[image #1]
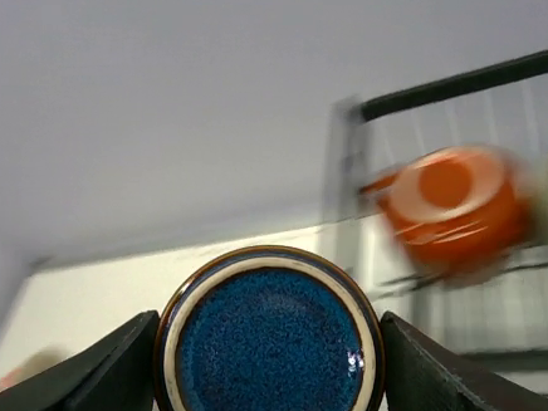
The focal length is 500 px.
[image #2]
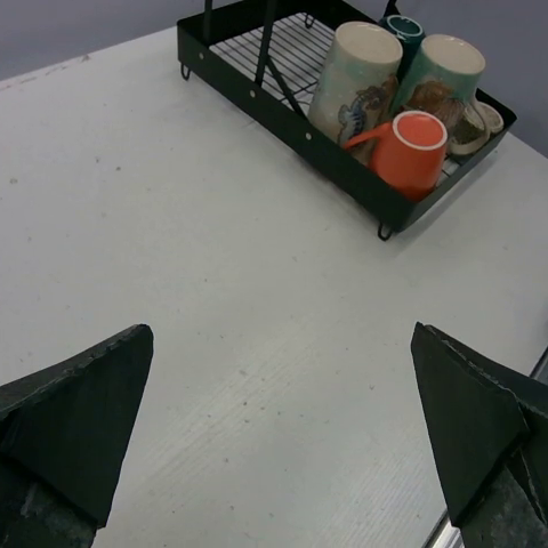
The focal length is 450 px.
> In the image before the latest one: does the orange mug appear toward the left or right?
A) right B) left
A
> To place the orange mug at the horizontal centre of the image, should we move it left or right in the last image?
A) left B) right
A
